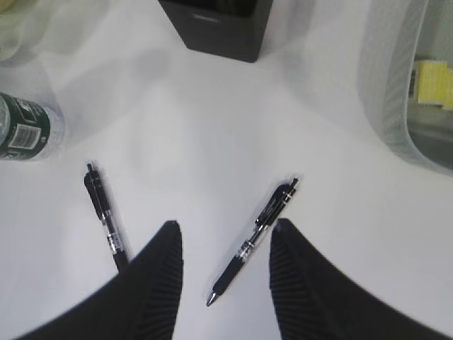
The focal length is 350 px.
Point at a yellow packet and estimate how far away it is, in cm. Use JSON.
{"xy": [432, 81], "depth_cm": 29.7}
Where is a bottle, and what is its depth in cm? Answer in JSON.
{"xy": [25, 127], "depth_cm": 30.4}
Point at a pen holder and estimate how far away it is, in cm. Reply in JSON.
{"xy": [220, 29], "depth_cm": 27.5}
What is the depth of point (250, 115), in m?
0.340
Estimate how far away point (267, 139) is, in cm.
33.6
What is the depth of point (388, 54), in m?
0.326
